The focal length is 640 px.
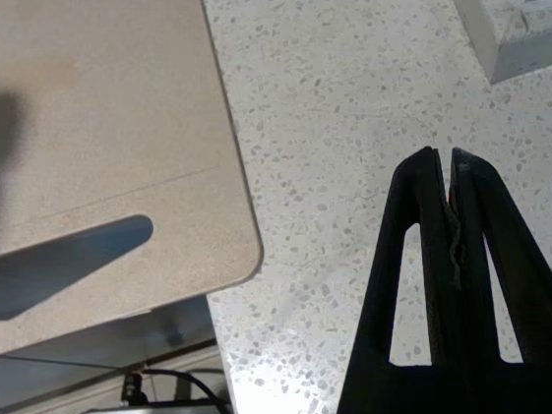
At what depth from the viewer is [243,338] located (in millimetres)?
315

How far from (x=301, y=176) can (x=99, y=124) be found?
0.379 ft

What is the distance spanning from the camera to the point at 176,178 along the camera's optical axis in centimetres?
34.6

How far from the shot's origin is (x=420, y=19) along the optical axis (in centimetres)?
35.4

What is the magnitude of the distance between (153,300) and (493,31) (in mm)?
216

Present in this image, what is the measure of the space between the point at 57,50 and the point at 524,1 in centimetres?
26.3

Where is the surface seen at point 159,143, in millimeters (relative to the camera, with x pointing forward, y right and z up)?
(355, -61, 35)

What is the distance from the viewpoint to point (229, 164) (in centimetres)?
34.3

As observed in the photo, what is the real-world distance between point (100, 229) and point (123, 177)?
30mm

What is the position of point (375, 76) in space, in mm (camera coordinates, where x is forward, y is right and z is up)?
(347, 55, 73)

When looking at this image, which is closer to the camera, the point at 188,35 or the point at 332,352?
the point at 332,352

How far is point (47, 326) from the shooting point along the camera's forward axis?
0.33 meters

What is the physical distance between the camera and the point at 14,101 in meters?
0.38

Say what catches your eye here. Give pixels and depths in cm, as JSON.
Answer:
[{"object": "slot handle", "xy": [1, 283], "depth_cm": 34.8}]

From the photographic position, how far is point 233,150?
0.35m

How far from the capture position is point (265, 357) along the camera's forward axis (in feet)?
1.02
